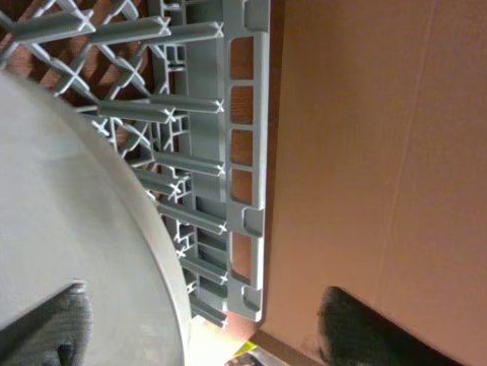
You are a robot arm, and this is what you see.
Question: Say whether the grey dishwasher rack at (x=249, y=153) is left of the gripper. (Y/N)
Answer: N

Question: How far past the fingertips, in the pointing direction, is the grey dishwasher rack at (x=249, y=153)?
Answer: 0.230 m

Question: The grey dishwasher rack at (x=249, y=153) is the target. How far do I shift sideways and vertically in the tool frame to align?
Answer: 0.042 m right and 0.035 m down

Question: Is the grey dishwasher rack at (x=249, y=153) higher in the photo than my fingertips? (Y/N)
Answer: Y

